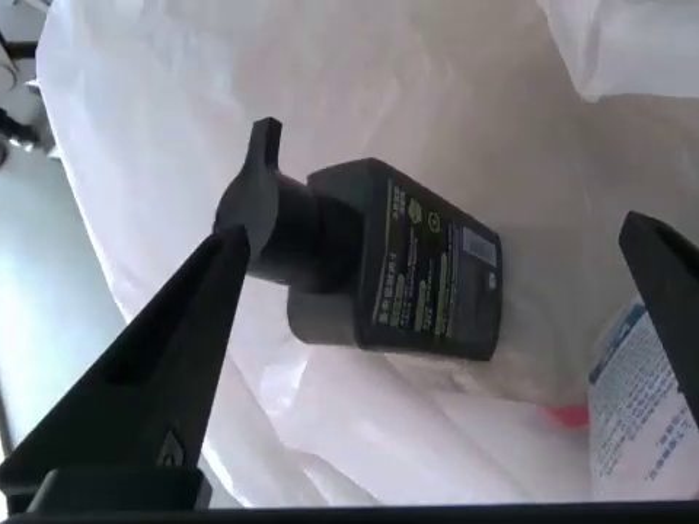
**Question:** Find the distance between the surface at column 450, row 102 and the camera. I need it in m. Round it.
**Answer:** The depth is 0.23 m.

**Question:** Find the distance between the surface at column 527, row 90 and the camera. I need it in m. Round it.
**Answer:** The depth is 0.22 m.

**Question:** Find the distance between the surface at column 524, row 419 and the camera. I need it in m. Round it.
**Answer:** The depth is 0.19 m.

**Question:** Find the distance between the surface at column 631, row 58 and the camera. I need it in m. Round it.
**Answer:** The depth is 0.16 m.

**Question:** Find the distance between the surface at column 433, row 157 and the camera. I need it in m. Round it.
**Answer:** The depth is 0.23 m.

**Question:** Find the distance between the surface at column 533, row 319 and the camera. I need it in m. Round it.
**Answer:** The depth is 0.19 m.

